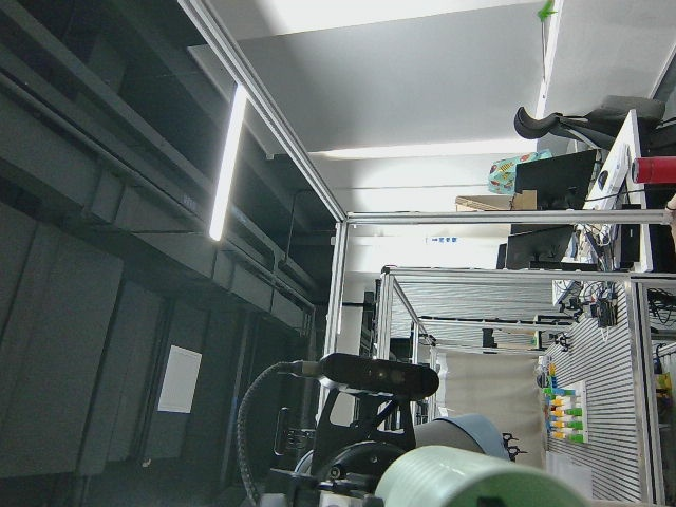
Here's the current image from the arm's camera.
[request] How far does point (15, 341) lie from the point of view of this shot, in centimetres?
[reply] Its depth is about 258.2 centimetres.
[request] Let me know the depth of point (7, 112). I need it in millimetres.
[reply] Its depth is about 2265 millimetres.
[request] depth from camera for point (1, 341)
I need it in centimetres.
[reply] 250.7 centimetres, roughly.
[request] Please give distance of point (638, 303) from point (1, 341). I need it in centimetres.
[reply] ~291.1 centimetres
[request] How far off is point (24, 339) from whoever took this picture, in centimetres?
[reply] 263.8 centimetres or so.
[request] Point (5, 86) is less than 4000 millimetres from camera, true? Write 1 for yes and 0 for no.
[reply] 1
